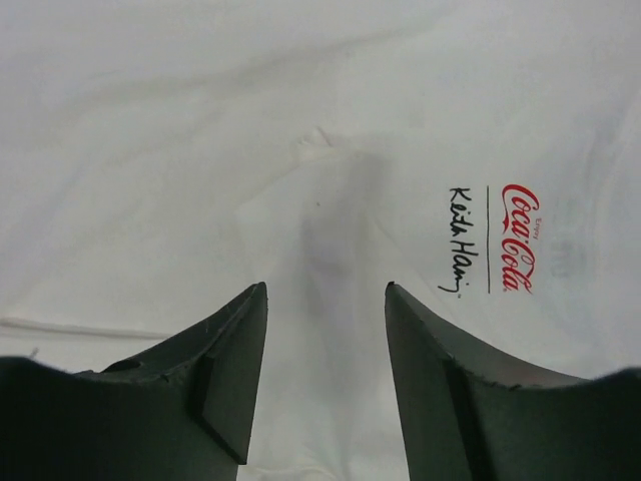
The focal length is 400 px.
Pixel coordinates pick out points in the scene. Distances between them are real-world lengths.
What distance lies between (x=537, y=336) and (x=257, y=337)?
0.181 metres

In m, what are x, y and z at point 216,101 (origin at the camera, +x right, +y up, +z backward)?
(-0.062, 0.081, -0.218)

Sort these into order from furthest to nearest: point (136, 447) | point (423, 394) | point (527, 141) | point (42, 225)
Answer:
point (42, 225), point (527, 141), point (423, 394), point (136, 447)

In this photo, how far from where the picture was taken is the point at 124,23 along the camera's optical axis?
0.699ft

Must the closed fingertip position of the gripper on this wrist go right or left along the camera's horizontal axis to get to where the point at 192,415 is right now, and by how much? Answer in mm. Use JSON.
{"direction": "left", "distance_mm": 23}

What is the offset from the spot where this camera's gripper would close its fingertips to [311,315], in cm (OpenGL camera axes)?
(-0.9, -2.3, -8.8)

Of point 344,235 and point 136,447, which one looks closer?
point 136,447

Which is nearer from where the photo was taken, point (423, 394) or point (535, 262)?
point (423, 394)

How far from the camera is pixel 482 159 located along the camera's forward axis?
217 millimetres

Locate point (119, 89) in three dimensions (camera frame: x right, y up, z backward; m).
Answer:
(-0.117, 0.088, -0.219)

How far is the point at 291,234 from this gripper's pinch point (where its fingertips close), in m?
0.086

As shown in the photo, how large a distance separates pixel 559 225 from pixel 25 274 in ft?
1.051

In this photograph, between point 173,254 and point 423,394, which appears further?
point 173,254

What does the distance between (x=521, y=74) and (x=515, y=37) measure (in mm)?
19

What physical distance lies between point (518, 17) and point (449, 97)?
0.053 m

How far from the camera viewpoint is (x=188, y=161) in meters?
0.225

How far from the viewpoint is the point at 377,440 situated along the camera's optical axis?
0.821 ft

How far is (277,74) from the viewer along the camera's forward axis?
214 millimetres

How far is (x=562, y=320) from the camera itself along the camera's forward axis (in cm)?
23.1

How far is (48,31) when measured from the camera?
0.707 feet

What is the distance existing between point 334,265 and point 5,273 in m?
0.204

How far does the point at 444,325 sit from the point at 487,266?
0.140m

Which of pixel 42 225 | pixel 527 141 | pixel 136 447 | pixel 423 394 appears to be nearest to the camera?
pixel 136 447

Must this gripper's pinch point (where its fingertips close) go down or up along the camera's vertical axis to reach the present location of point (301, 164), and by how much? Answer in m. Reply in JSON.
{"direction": "up", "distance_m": 0.064}

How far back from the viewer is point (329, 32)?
209 mm

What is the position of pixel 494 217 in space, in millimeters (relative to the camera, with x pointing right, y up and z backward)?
(94, 16, -222)

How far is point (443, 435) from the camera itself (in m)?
0.077
